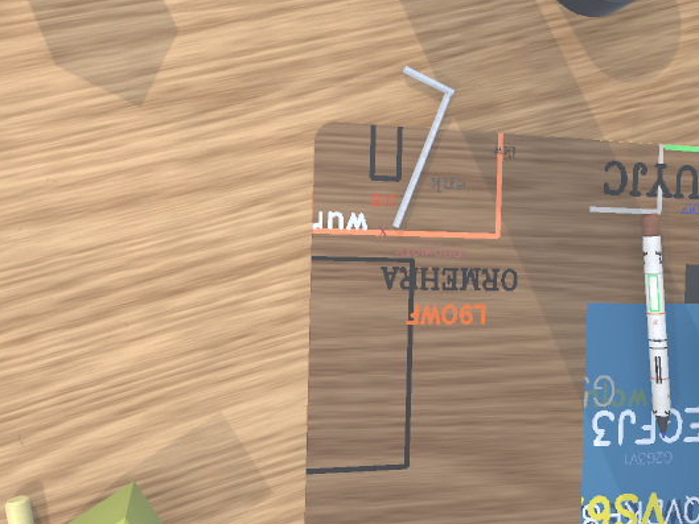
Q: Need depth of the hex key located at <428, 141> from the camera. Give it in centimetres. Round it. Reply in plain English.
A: Estimated at 29 cm.
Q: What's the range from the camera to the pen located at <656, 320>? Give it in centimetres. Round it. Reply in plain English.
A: The camera is 31 cm from the pen located at <656, 320>.
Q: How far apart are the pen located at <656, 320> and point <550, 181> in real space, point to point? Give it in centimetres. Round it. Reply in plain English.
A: I'd say 8 cm.
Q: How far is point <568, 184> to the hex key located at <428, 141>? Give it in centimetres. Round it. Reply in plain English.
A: The distance is about 7 cm.
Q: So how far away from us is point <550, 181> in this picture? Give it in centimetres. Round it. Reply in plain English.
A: Maybe 31 cm.
